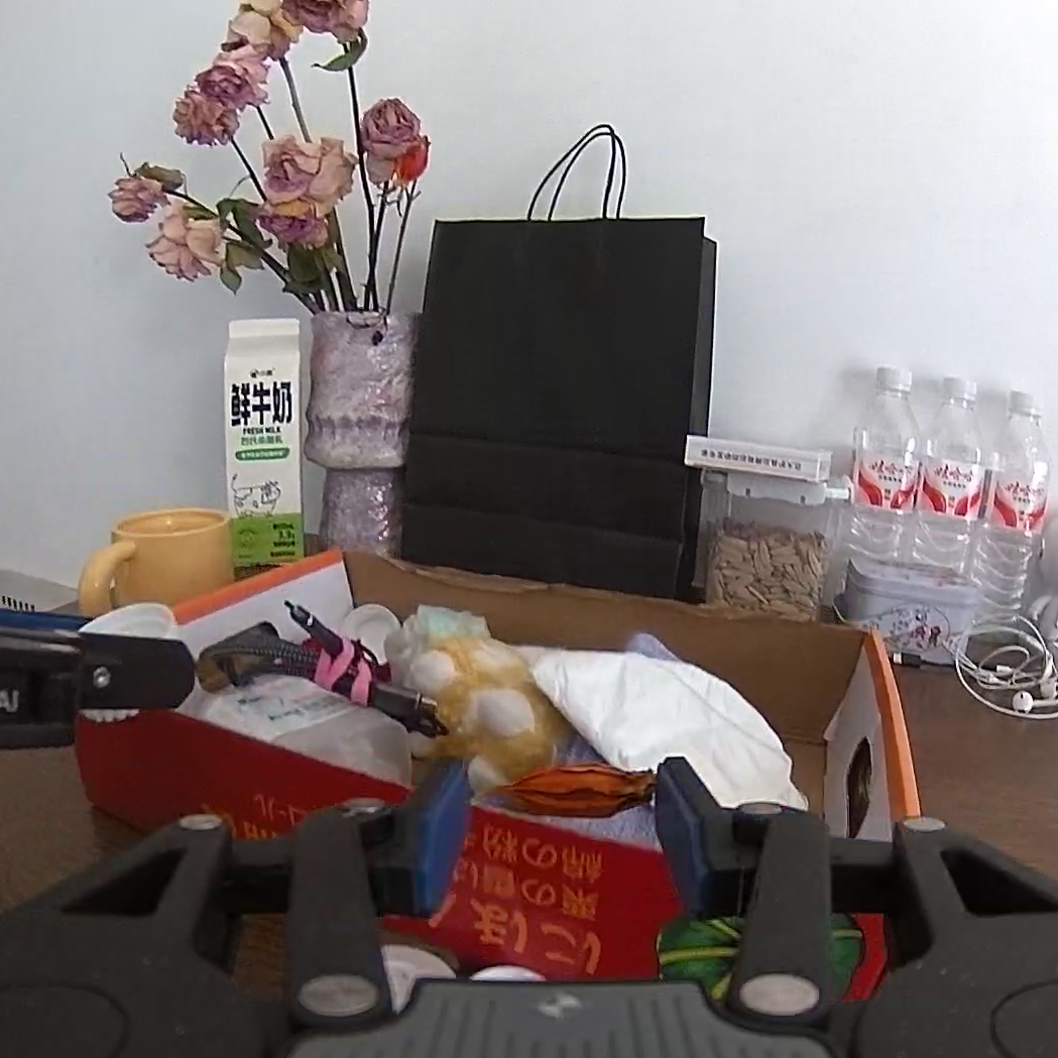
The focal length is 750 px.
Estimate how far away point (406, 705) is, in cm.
30.8
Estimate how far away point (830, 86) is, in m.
0.553
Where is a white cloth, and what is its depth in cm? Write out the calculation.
Location: (641, 709)
Edges: (532, 672), (790, 765)
Apparent span = √((790 - 532)² + (765 - 672)²) = 274 px
Physical span ≈ 10.3 cm
Depth = focal length × physical span / apparent span = 750 × 10.3 / 274 = 28.2 cm
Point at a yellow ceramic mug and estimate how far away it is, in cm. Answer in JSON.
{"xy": [170, 555], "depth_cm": 47.0}
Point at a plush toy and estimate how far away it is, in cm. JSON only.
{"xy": [496, 714], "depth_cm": 28.5}
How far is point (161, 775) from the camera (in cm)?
25.0
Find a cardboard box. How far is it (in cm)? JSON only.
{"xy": [541, 896], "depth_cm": 20.6}
